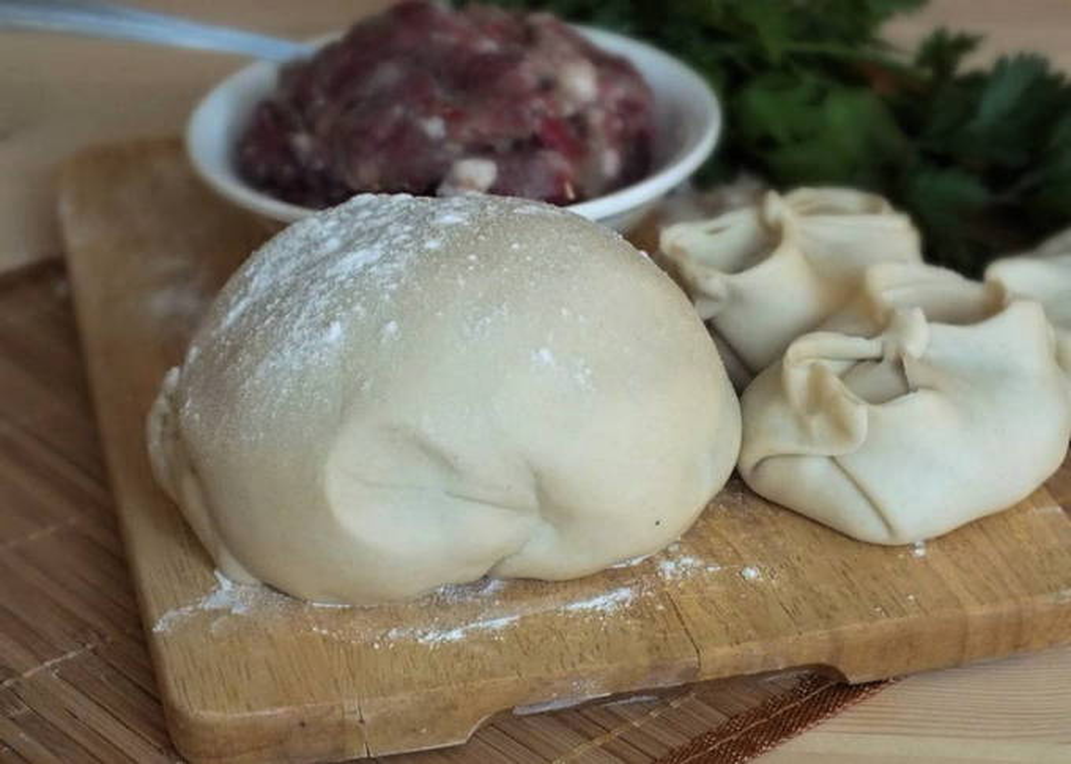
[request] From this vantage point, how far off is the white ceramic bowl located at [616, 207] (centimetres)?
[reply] approximately 59.6 cm
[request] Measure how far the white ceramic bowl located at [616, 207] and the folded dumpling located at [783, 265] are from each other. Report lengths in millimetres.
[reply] approximately 54 mm
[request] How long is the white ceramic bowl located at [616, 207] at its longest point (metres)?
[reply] approximately 0.150 m
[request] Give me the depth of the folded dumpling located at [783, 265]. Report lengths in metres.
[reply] approximately 0.564 m
